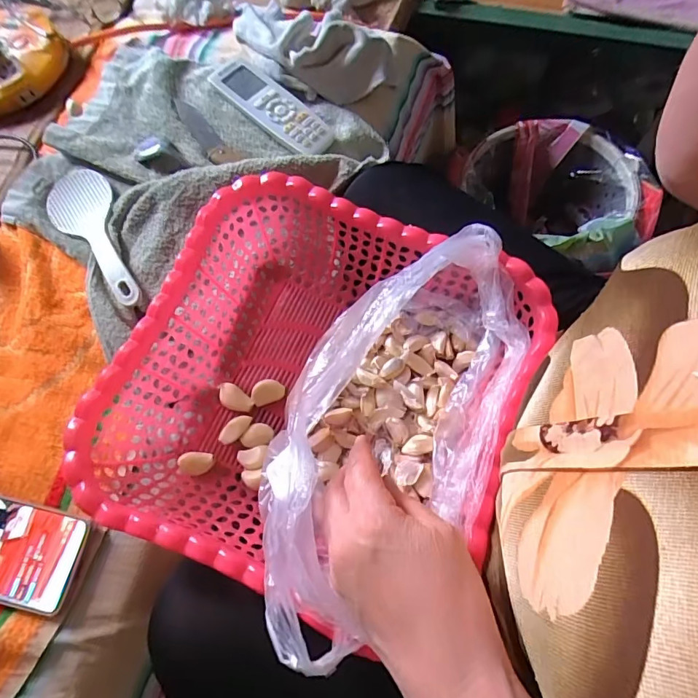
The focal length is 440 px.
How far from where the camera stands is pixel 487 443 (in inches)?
12.32

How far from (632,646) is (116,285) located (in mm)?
448

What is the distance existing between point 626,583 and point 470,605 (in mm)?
69

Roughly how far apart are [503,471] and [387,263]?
22.1cm

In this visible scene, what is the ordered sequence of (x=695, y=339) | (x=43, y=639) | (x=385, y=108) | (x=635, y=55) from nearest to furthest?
1. (x=695, y=339)
2. (x=43, y=639)
3. (x=385, y=108)
4. (x=635, y=55)

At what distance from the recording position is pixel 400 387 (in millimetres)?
394

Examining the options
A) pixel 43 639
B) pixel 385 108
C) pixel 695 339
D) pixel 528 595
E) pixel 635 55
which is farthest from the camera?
pixel 635 55

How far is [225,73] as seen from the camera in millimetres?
527

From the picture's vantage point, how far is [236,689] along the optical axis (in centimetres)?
30.8

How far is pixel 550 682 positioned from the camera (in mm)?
181

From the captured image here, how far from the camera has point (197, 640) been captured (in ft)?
1.046

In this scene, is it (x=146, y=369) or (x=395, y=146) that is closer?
(x=146, y=369)

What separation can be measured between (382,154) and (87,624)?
555 millimetres

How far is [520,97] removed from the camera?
0.941 metres

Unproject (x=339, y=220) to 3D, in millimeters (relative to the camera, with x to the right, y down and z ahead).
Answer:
(-8, -116, 396)

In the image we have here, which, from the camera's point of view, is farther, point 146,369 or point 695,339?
point 146,369

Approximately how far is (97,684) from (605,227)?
0.748m

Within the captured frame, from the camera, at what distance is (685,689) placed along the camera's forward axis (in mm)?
133

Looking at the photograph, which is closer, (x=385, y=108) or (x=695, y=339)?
(x=695, y=339)

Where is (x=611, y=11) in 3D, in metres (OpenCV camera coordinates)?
(0.356, -0.458, 0.593)

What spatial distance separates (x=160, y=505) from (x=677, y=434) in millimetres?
335

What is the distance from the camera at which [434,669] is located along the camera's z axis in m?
0.195

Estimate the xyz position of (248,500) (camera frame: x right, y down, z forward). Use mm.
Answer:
(-87, 130, 375)
